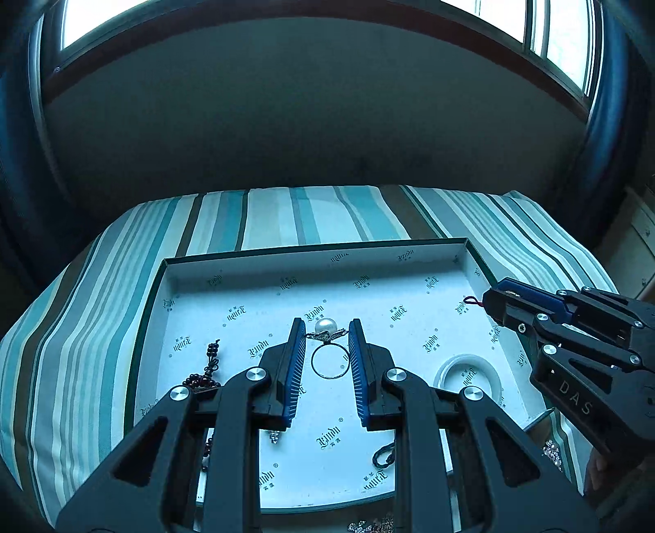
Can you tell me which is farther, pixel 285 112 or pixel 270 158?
pixel 270 158

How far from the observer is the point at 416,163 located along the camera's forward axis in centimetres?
64.1

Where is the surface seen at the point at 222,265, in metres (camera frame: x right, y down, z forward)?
(-0.100, 0.001, 0.225)

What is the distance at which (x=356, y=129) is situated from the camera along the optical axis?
1.799ft

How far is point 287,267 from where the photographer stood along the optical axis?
9.45 inches

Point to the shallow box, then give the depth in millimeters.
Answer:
(262,253), 227 millimeters

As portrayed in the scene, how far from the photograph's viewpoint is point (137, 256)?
27.9 cm

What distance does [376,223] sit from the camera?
12.96 inches

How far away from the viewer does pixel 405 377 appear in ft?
0.25

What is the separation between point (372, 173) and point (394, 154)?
0.08 meters

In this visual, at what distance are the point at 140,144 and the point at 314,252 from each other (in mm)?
573

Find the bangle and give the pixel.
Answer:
(469, 375)

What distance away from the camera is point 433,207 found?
1.279 feet

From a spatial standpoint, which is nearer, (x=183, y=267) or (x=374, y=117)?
(x=183, y=267)

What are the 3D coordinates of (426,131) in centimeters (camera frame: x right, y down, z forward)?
(26.6, -35.9, 57.0)

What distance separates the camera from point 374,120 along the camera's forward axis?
53.6cm

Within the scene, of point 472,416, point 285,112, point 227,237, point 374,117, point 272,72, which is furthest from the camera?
point 374,117

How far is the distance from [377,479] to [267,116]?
0.63 metres

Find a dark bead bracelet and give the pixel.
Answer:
(207, 375)

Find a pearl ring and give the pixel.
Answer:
(326, 349)

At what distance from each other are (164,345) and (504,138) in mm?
966
